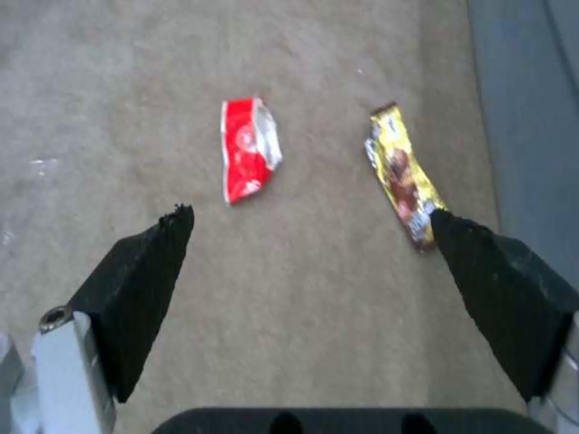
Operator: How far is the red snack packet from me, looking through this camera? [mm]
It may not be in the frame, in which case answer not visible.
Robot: 479 millimetres
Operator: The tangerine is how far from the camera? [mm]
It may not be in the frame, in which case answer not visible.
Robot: not visible
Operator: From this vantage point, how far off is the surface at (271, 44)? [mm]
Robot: 638 millimetres
